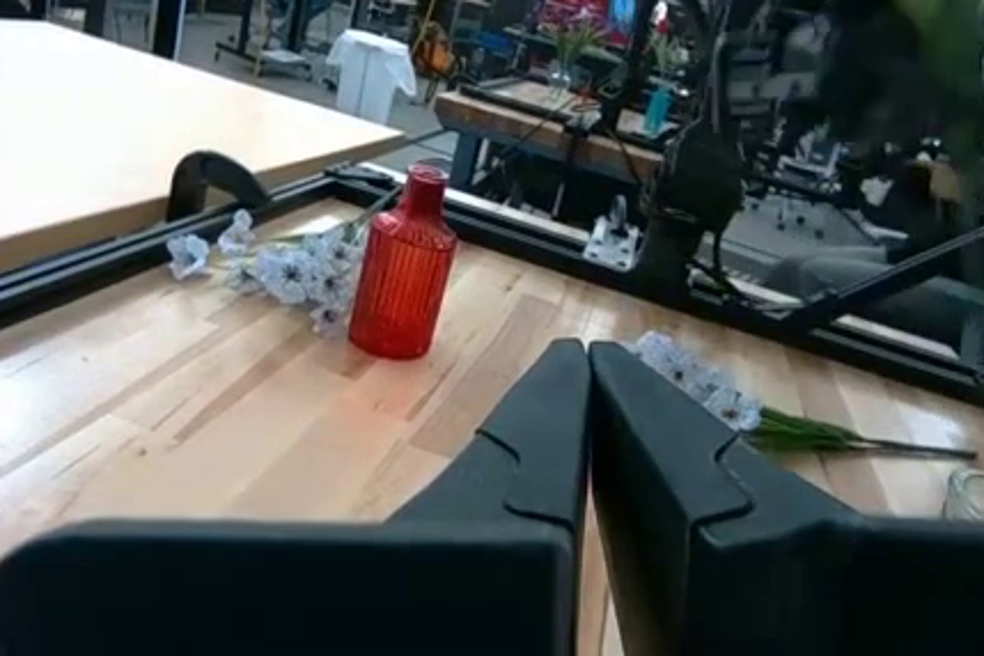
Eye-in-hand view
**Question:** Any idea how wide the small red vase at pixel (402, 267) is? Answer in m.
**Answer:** Looks like 0.055 m.

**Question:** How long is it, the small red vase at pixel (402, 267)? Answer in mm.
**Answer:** Approximately 136 mm.

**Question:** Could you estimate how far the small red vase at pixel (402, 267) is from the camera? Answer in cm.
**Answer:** I'd say 49.1 cm.

